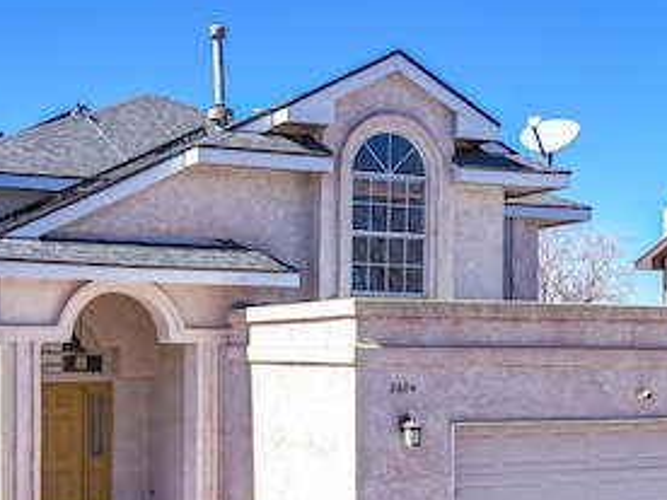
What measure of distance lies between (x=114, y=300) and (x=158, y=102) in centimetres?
613

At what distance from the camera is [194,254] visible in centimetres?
1438

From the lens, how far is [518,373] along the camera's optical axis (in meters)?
12.2

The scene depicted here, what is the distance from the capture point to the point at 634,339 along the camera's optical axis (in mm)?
12907

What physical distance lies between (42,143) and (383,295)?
7.11 m

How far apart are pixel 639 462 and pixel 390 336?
390 centimetres

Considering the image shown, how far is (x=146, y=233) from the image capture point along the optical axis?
48.7ft

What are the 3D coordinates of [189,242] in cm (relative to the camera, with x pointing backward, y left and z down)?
(-1507, 212, -10)

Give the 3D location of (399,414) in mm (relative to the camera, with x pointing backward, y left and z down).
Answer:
(-11451, -744, 1851)

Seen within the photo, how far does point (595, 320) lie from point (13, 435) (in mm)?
7571

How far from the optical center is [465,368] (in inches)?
469

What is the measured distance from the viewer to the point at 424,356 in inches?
459

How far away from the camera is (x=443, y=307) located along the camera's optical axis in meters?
11.8

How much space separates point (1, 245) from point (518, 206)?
31.5ft

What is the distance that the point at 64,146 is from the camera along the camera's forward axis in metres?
18.9

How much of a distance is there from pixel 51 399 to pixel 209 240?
4336 mm

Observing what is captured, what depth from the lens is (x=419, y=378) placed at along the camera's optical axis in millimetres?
11623

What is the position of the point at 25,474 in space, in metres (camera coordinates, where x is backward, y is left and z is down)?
(-13.14, 4.09, 2.97)
